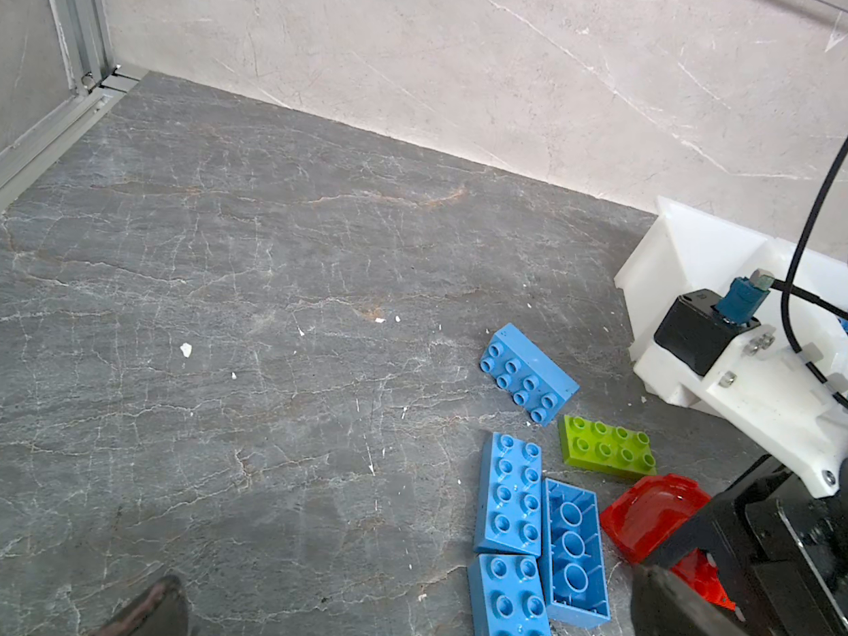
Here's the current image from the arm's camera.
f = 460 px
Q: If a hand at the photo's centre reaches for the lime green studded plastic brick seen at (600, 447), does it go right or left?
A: Right.
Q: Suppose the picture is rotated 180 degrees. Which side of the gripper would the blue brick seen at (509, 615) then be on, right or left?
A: Left.
